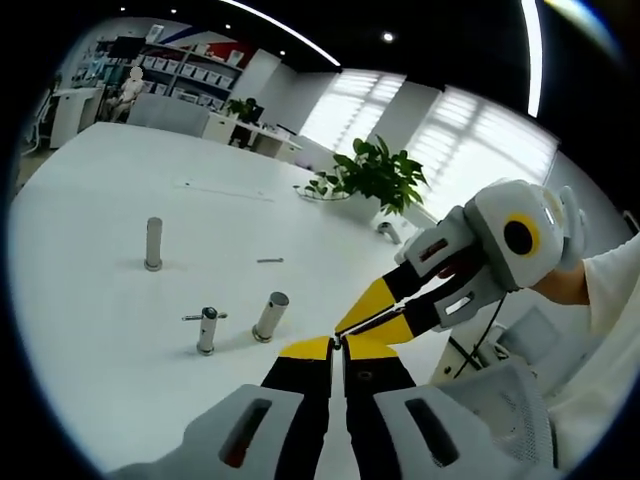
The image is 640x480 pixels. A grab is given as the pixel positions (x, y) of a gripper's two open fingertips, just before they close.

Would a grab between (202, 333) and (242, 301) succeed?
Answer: No

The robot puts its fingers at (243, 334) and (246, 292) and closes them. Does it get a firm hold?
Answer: No

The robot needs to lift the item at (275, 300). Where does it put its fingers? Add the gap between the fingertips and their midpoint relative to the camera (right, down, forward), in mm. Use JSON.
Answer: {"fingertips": [[253, 307], [287, 326]], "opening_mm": 41, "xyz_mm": [-66, 77, 205]}

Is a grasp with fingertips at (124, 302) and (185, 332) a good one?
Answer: No

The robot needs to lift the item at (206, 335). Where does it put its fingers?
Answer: [[169, 332], [240, 325]]

